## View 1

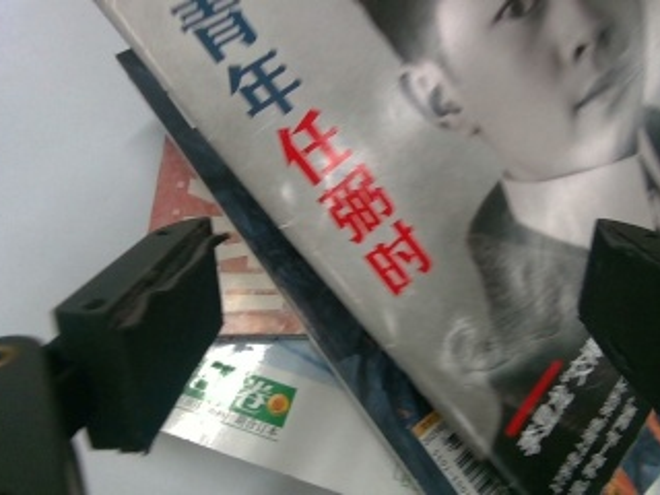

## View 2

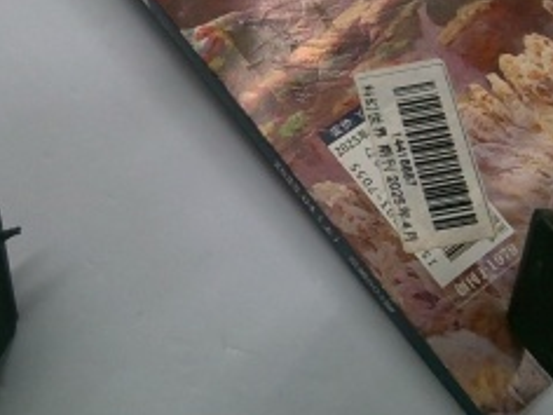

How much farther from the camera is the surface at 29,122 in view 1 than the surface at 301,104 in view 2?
11.7cm

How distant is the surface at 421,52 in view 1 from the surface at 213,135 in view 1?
approximately 6.8cm

